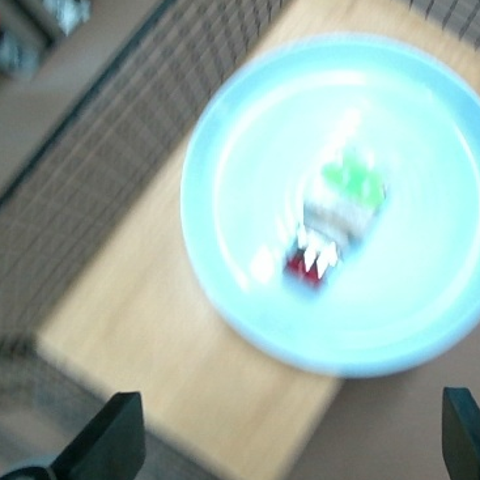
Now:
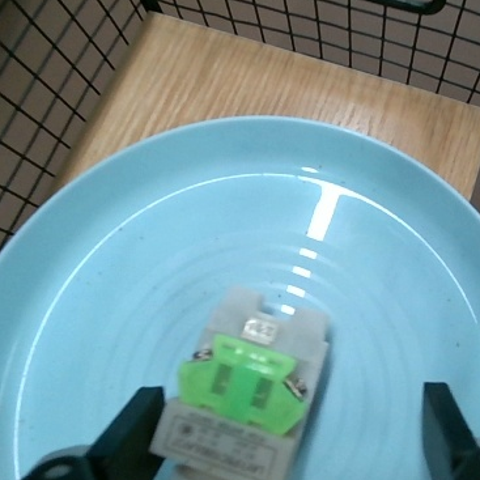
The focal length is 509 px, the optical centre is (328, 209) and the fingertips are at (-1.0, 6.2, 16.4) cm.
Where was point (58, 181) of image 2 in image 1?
[249, 53]
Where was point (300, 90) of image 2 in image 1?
[409, 36]
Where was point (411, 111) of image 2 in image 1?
[473, 67]
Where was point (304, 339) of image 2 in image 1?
[388, 170]
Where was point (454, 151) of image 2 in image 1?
out of view
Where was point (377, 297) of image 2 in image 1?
[429, 164]
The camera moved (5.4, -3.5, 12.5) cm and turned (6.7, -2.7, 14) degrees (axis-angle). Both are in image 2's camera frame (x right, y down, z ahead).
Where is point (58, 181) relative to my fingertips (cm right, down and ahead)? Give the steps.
Same point in image 1: (249, 53)
Lens distortion: small
With the camera's turn undone = (249, 53) rotated by (-6.7, 2.7, -14) degrees = (248, 136)
Parallax in x = 248 − 58 = 190 px
Pixels from centre = 248 − 328 = -80 px
Depth = (focal length × move right − pixels from centre × move ahead) ÷ parallax = (509 × 5.4 − (-80) × 12.5) ÷ 190 = (2748.6 − (-1000)) ÷ 190 = 3748.6 ÷ 190 = 19.7 cm
Right of the camera ≈ -10.6 cm
Down from the camera ≈ -1.1 cm
Offset = (right, down, depth) − fingertips = (-10.6, -1.1, 19.7) − (-1.0, 6.2, 16.4) = (-9.6, -7.3, 3.3) cm
If I closed now, would that point be between the fingertips? no
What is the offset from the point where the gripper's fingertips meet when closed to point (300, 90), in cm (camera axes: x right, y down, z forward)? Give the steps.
Same point in image 1: (409, 36)
Lens distortion: small
With the camera's turn undone = (409, 36) rotated by (-6.7, 2.7, -14) degrees = (394, 82)
Parallax in x = 394 − 300 = 94 px
Pixels from centre = 394 − 328 = 66 px
Depth = (focal length × move right − pixels from centre × move ahead) ÷ parallax = (509 × 5.4 − 66 × 12.5) ÷ 94 = (2748.6 − 825) ÷ 94 = 1923.6 ÷ 94 = 20.5 cm
Right of the camera = (x − centre x) × depth ÷ focal length = (300 − 328) × 20.5 ÷ 509 = -1.1 cm
Down from the camera = (y − centre y) × depth ÷ focal length = (90 − 209) × 20.5 ÷ 509 = -4.8 cm
Offset = (right, down, depth) − fingertips = (-1.1, -4.8, 20.5) − (-1.0, 6.2, 16.4) = (-0.1, -11.0, 4.1) cm
If I closed now, would that point be between the fingertips? no
